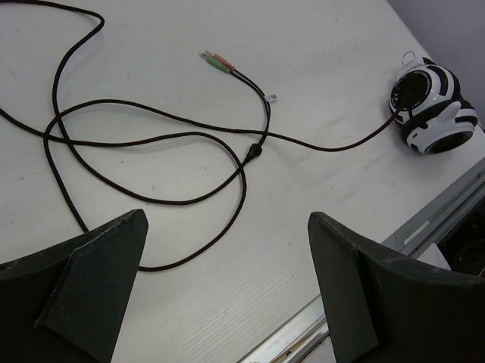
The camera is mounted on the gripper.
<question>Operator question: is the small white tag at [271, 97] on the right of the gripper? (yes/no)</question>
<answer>Yes</answer>
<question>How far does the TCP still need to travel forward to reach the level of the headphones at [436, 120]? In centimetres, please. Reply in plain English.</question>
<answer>Looks like 27.1 cm.</answer>
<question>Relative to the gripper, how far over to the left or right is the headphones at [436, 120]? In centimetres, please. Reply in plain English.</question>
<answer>It comes to 30.0 cm right.</answer>
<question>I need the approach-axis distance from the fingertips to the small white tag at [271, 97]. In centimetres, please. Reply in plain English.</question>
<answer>Approximately 29.0 cm.</answer>
